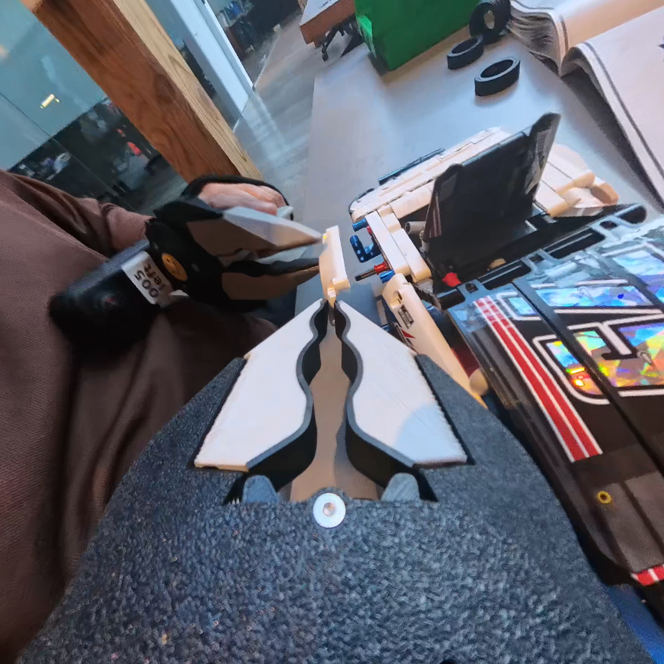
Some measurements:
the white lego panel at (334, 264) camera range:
159 millimetres.
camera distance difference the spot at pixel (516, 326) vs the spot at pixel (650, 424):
21 millimetres.
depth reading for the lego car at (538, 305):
94 millimetres.
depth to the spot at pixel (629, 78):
205 millimetres.
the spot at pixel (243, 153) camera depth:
1002 millimetres.
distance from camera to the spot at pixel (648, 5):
234 millimetres.
